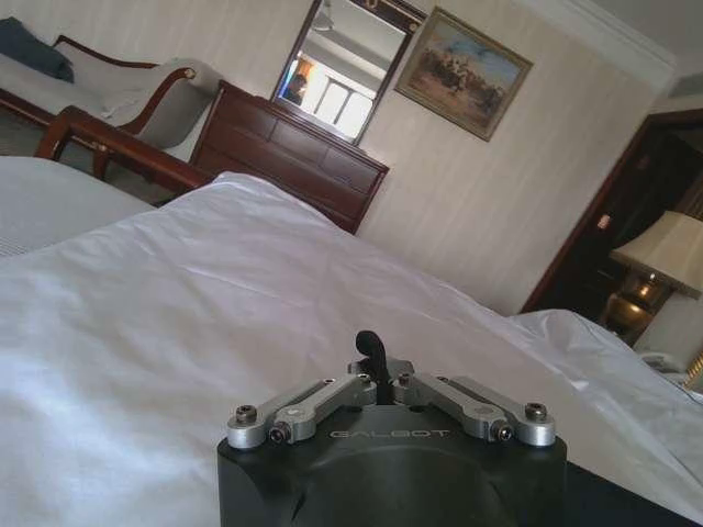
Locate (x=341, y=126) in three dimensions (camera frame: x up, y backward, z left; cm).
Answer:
(102.0, -309.6, 9.3)

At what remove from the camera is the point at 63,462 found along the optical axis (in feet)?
0.752

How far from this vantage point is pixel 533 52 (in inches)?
120.03

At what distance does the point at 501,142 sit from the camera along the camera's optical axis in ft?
10.514

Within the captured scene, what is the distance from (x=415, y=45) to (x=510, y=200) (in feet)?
4.338

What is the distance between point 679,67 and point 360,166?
2414 millimetres

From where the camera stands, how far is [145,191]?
283.9 cm

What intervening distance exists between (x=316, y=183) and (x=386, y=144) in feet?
2.383

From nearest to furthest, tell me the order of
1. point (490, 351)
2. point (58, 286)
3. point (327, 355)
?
point (58, 286)
point (327, 355)
point (490, 351)

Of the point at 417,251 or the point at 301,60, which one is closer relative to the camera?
the point at 301,60

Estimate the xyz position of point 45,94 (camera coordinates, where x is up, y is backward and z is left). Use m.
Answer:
(0.947, -2.329, 1.672)

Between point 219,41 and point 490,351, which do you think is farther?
point 219,41

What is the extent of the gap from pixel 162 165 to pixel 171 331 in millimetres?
1030

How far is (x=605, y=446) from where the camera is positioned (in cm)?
65.6

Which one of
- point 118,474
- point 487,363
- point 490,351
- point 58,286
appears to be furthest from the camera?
point 490,351

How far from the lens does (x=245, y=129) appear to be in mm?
2664

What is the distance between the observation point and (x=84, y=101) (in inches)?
98.59

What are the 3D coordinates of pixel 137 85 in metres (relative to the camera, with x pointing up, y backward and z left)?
(1.105, -2.576, 1.295)

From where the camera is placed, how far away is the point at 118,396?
0.282 metres

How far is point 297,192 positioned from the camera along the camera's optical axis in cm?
279.0

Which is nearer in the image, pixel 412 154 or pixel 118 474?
pixel 118 474

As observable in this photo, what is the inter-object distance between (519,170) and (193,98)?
2325mm

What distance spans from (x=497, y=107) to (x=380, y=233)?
4.076ft
